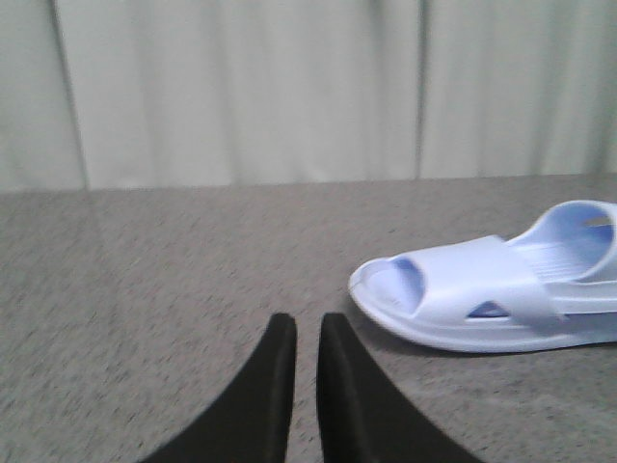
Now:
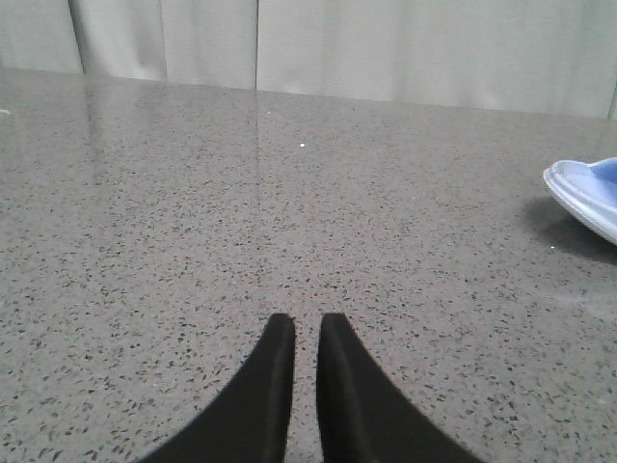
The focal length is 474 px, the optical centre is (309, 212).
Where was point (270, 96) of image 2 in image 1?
[104, 196]
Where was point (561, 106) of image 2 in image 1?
[379, 172]
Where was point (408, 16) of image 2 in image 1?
[232, 108]
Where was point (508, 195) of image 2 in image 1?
[331, 290]
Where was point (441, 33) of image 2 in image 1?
[265, 120]
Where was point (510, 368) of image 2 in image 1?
out of view
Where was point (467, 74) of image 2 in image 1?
[295, 154]
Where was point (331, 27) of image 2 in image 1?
[158, 123]
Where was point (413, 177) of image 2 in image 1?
[246, 284]
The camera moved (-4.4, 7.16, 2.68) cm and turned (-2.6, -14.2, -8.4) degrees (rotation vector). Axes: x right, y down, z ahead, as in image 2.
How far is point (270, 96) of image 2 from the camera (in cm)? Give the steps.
Match in image 1: (104, 196)
Lens distortion: small
With the camera's turn undone = (104, 196) rotated by (2.6, 14.2, 8.4) degrees = (237, 157)
Disparity in y = 157 − 96 = 61 px
Pixels from centre = 157 − 212 = -55 px
Depth = (focal length × move down − pixels from centre × move ahead) ÷ disparity = (474 × 7.16 − (-55) × 2.68) ÷ 61 = (3393.84 − (-147.4)) ÷ 61 = 3541.24 ÷ 61 = 58.1 cm
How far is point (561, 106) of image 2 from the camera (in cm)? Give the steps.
Match in image 1: (379, 172)
Lens distortion: small
With the camera's turn undone = (379, 172) rotated by (2.6, 14.2, 8.4) degrees = (514, 167)
Disparity in y = 167 − 106 = 61 px
Pixels from centre = 167 − 212 = -45 px
Depth = (focal length × move down − pixels from centre × move ahead) ÷ disparity = (474 × 7.16 − (-45) × 2.68) ÷ 61 = (3393.84 − (-120.6)) ÷ 61 = 3514.44 ÷ 61 = 57.6 cm
